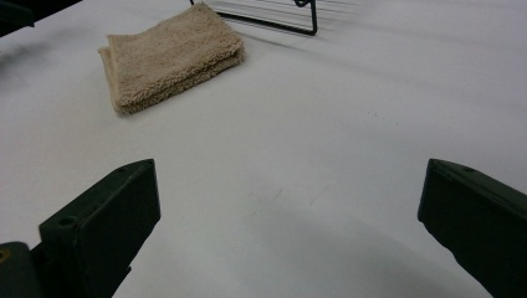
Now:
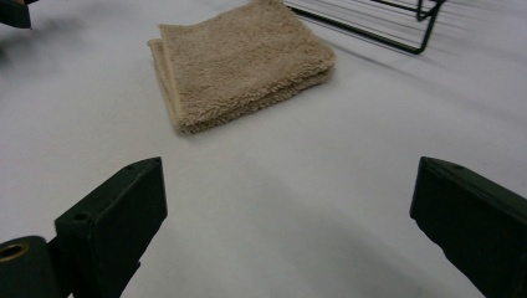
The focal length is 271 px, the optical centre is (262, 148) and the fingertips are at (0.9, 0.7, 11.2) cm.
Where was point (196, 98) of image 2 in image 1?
[131, 84]
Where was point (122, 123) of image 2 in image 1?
[75, 115]
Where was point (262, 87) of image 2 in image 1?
[183, 70]
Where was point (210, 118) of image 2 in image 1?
[142, 98]
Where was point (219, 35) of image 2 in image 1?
[156, 38]
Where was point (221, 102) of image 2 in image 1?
[150, 84]
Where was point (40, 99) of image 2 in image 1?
[8, 108]
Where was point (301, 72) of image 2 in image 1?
[213, 55]
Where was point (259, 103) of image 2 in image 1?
[183, 84]
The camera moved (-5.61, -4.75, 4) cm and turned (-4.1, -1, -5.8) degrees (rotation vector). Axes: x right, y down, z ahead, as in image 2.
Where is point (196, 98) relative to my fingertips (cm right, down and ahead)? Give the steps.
Same point in image 1: (131, 84)
Lens distortion: small
Without the rotation = (131, 84) rotated by (4.1, 1, 5.8) degrees = (142, 51)
Disparity in x = 142 - 196 = -54 px
Pixels from centre = 142 - 262 = -120 px
Depth = (focal length · move right - pixels from centre · move ahead) / disparity = (271 · (-5.61) - (-120) · 4) / (-54) = (-1520.31 - (-480)) / (-54) = -1040.31 / (-54) = 19.3 cm
Right of the camera = (x - centre x) · depth / focal length = (196 - 262) · 19.3 / 271 = -4.7 cm
Down from the camera = (y - centre y) · depth / focal length = (98 - 148) · 19.3 / 271 = -3.6 cm
From the fingertips = (right, down, depth) - fingertips = (-4.7, -3.6, 19.3) - (0.9, 0.7, 11.2) = (-5.6, -4.3, 8.1) cm
If I closed now, would that point be between the fingertips? no
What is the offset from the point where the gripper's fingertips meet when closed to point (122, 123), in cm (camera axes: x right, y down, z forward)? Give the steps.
Same point in image 1: (75, 115)
Lens distortion: small
Without the rotation = (75, 115) rotated by (4.1, 1, 5.8) degrees = (85, 77)
Disparity in y = 77 - 123 = -46 px
Pixels from centre = 77 - 148 = -71 px
Depth = (focal length · move down - pixels from centre · move ahead) / disparity = (271 · (-4.75) - (-71) · 4) / (-46) = (-1287.25 - (-284)) / (-46) = -1003.25 / (-46) = 21.8 cm
Right of the camera ≈ -11.4 cm
Down from the camera ≈ -2.1 cm
From the fingertips = (right, down, depth) - fingertips = (-11.4, -2.1, 21.8) - (0.9, 0.7, 11.2) = (-12.3, -2.8, 10.6) cm
If I closed now, would that point be between the fingertips? no
